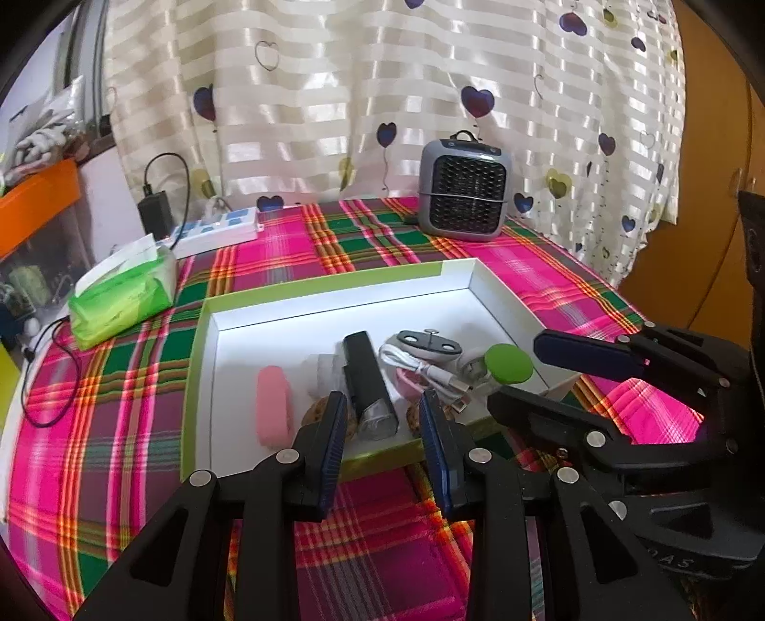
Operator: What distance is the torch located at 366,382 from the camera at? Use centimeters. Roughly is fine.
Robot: Approximately 16 cm.
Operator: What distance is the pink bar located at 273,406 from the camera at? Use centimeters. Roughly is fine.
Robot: Approximately 15 cm.
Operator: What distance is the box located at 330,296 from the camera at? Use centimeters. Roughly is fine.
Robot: Approximately 24 cm.
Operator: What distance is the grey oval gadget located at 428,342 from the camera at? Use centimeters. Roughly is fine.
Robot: Approximately 20 cm.
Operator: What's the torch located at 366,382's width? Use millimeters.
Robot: Approximately 22 mm.
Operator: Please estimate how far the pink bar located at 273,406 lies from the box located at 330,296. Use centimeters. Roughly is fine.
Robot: Approximately 11 cm.
